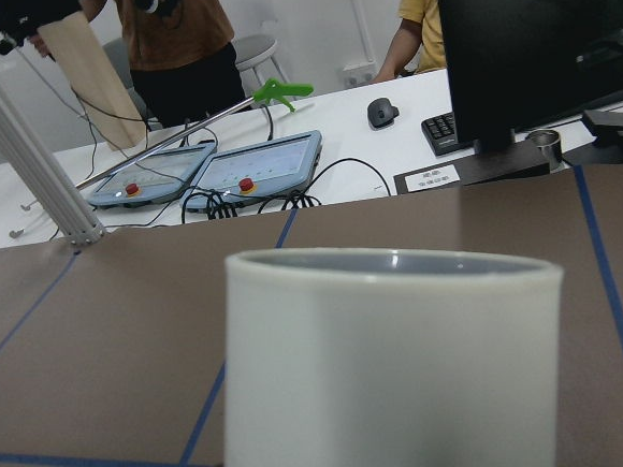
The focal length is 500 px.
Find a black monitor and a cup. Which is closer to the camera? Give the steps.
Black monitor: at (554, 34), depth: about 63.9 cm
Cup: at (373, 356), depth: about 13.0 cm
Comparison: 13.0 < 63.9
Closer: cup
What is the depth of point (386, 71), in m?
1.62
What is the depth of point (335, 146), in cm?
113.0
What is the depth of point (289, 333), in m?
0.14
